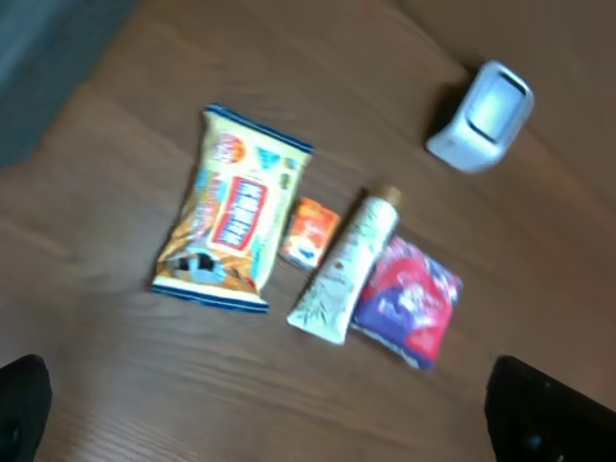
camera-to-orange packet @ column 315, row 222 distance: 0.509 meters
the snack bag @ column 214, row 262 fingertip range: 0.384 meters
the orange packet @ column 315, row 222 lateral position vs fingertips: Right: 0.065 meters
